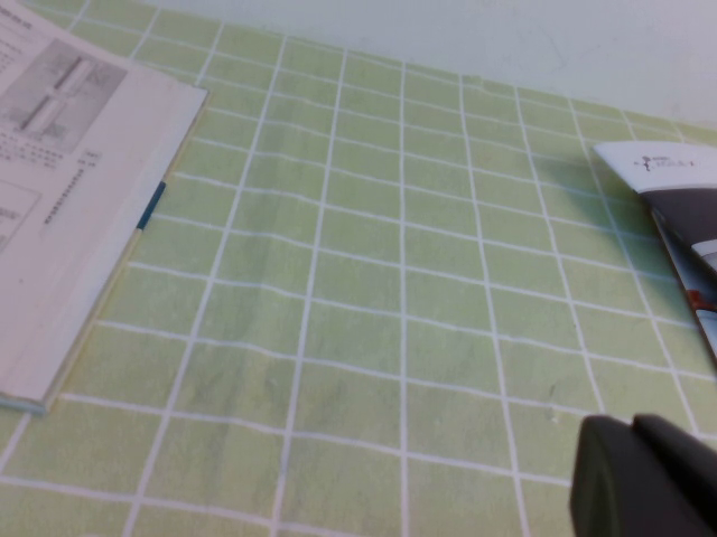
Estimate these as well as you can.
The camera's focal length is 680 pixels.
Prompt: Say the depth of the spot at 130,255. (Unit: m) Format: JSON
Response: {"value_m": 0.343}

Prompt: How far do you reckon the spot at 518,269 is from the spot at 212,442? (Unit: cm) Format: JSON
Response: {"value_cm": 21.7}

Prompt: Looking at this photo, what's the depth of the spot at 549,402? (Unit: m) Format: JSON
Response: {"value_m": 0.340}

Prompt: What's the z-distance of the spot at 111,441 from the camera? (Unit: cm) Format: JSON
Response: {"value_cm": 27.1}

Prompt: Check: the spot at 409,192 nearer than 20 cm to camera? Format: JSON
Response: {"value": false}

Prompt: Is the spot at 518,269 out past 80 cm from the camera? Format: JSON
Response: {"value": false}

